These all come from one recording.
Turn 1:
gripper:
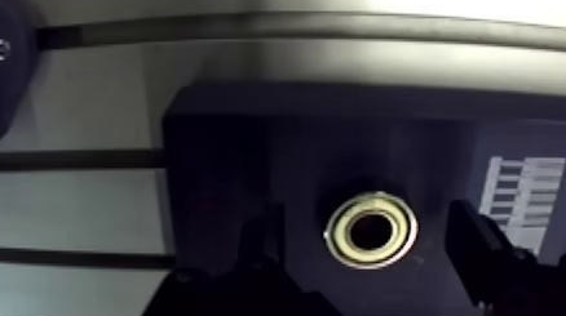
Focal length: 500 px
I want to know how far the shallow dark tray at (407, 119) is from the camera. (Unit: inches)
It's about 5.8 inches away.
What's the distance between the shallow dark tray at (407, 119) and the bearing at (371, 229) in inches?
My estimate is 2.0 inches.
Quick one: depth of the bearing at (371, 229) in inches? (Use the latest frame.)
Roughly 7.1 inches.
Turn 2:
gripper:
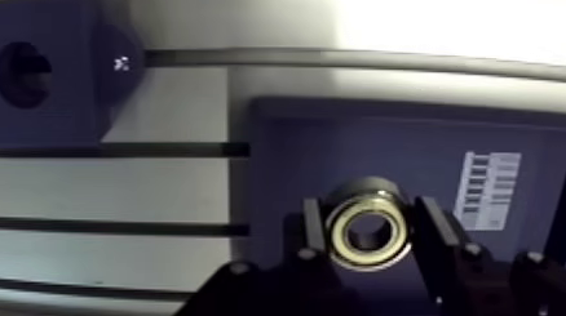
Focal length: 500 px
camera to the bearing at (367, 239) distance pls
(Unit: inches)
Close to 7.2 inches.
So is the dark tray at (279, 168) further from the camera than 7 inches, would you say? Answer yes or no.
yes
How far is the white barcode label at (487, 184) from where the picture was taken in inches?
Somewhere near 10.5 inches.
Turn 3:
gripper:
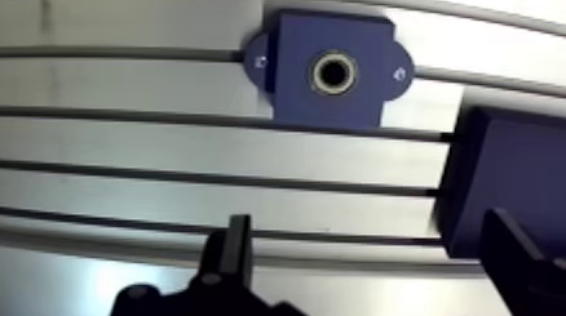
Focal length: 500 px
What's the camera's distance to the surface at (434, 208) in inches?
Looks like 15.8 inches.
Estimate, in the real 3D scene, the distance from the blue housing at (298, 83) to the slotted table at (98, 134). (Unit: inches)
Around 6.4 inches.
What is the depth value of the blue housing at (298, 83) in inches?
Somewhere near 12.8 inches.
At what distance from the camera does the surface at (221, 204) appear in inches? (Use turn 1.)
It's about 7.1 inches away.
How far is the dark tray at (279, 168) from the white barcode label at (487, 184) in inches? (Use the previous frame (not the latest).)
Estimated: 4.7 inches.
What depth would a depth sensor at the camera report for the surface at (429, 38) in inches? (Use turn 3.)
Somewhere near 13.2 inches.
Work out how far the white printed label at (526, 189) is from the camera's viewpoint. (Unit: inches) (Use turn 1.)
Approximately 7.3 inches.
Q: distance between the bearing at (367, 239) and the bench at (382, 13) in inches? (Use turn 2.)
My estimate is 4.6 inches.
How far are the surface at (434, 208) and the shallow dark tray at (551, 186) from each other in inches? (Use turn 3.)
Just about 4.3 inches.
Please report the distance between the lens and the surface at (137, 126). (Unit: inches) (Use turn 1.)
7.1 inches or so.
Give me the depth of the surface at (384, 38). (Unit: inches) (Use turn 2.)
About 9.5 inches.
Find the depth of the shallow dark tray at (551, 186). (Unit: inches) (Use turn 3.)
15.2 inches from the camera.
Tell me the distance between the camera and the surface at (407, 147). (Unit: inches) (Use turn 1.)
Estimated at 7.0 inches.
